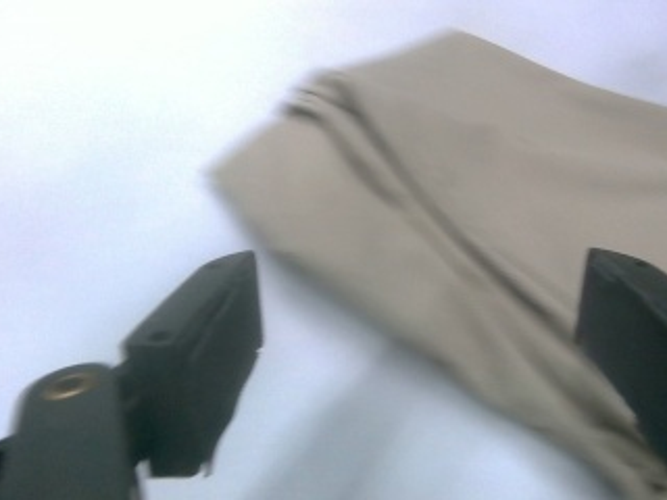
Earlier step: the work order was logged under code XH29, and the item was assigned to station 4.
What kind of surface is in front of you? A plain, pale white surface
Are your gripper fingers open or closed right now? They are open.
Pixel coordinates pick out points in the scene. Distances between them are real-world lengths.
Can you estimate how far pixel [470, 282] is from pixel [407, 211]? 4.4 centimetres or so.
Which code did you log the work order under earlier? The work order was logged under code XH29.
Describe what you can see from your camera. A brownish-grey piece of fabric with a raised fold or seam running along it lies on a plain, pale surface. Two dark gripper fingers show at the lower left and right edges, and the image is somewhat blurry.
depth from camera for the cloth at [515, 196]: Around 20.1 centimetres.
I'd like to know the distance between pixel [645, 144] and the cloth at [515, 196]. Somewhere around 9.0 centimetres.
